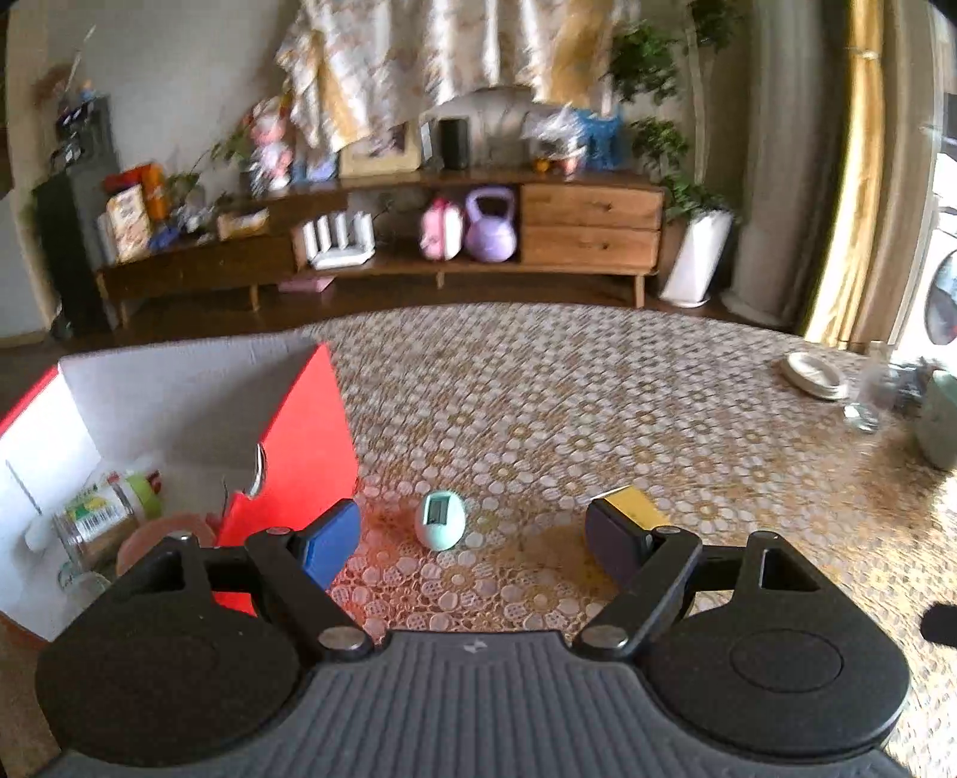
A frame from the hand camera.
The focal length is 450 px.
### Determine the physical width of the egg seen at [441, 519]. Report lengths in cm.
3.0 centimetres wide.

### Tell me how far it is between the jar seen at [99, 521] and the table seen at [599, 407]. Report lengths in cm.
Looks like 38.4 centimetres.

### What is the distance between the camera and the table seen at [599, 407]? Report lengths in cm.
The camera is 36.2 centimetres from the table seen at [599, 407].

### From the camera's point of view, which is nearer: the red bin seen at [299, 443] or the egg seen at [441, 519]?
The red bin sits closer.

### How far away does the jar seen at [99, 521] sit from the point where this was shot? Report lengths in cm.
I'd say 20.2 centimetres.

